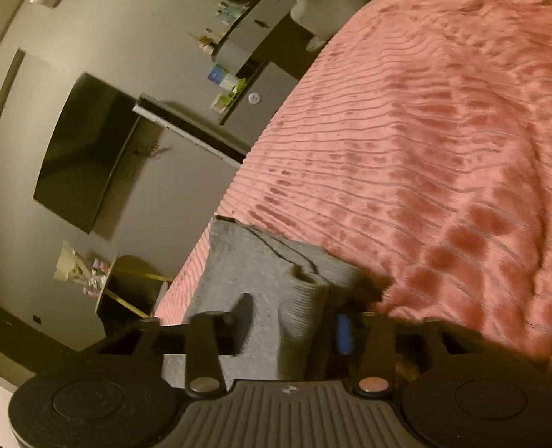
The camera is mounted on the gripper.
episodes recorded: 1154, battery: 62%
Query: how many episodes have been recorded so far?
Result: 1154 episodes
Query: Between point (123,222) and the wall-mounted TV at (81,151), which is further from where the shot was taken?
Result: point (123,222)
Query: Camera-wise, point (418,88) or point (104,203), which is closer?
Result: point (418,88)
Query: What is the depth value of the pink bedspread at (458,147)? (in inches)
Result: 5.2 inches
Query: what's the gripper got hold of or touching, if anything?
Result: a piece of grey cloth
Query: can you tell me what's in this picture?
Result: a tilted view of a bedroom, with a gripper at a piece of grey cloth on a bed with a wrinkled pink cover, and a dark screen on the wall behind.
